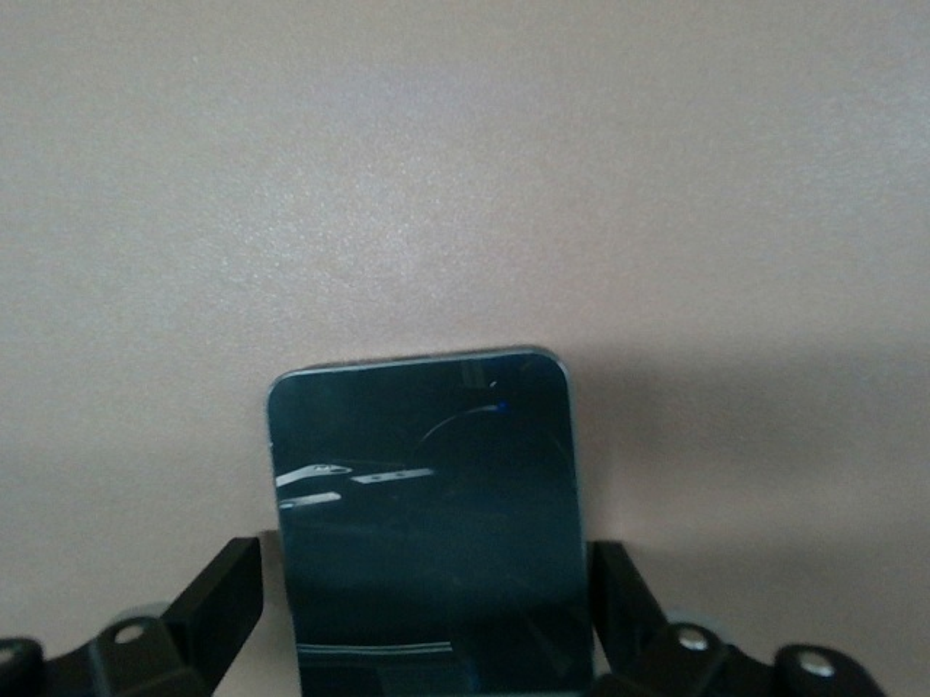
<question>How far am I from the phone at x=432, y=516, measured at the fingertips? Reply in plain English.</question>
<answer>The gap between the jaw tips and the phone at x=432, y=516 is about 3.7 centimetres.</answer>
